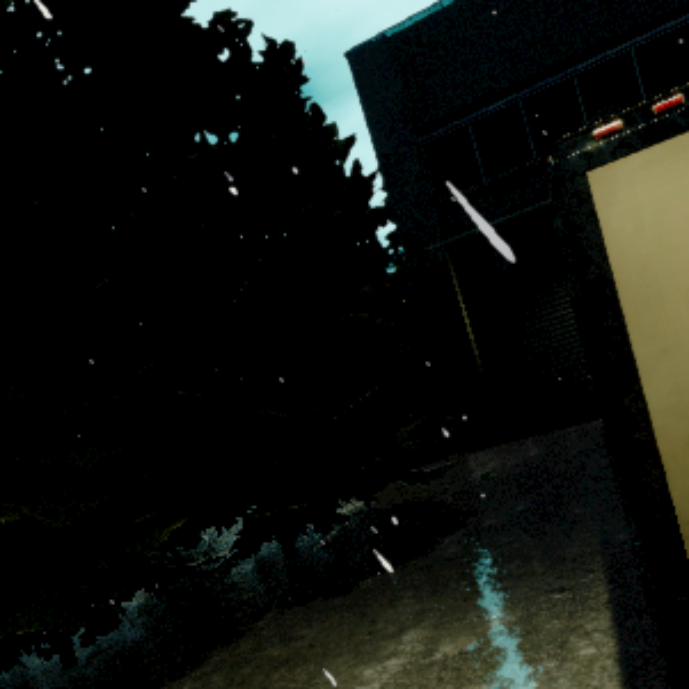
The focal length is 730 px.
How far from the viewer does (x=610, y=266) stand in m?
4.07

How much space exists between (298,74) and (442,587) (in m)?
17.6

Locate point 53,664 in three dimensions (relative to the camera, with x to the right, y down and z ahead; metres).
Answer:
(-4.47, 4.92, 10.07)

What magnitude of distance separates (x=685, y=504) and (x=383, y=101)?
16714 millimetres

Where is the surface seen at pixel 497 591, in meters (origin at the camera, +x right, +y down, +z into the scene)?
(1.71, 2.84, 8.21)

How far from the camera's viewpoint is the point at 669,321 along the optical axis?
4.01 m

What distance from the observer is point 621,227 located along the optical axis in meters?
4.06

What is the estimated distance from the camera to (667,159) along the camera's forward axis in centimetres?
400

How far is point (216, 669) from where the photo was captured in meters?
8.01

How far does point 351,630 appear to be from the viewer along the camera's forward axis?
26.8 ft

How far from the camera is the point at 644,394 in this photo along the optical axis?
404 centimetres

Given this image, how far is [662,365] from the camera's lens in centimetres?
402

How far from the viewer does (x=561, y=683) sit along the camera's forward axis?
570 cm

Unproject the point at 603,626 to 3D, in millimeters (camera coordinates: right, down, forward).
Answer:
(2296, 2569, 6599)

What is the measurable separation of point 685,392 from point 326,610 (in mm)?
6423
